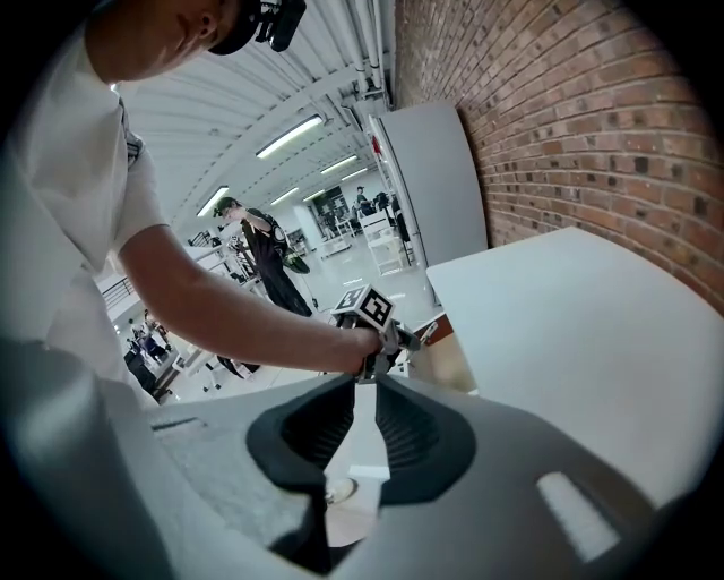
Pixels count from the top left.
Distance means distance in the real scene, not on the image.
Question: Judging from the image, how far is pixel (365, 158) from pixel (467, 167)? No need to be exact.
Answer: The distance is about 4.0m.

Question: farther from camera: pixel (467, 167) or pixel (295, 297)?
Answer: That's pixel (295, 297).

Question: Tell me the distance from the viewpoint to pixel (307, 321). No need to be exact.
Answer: 0.2m from the camera.

